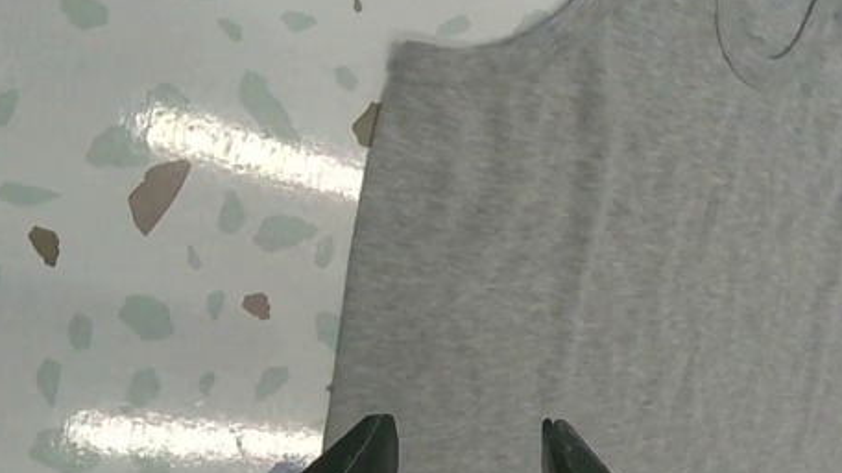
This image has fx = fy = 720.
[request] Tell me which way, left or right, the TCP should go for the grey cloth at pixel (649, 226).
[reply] right
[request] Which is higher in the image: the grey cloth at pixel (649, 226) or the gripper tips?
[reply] the grey cloth at pixel (649, 226)
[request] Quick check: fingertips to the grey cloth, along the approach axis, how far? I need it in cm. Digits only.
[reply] 18.2
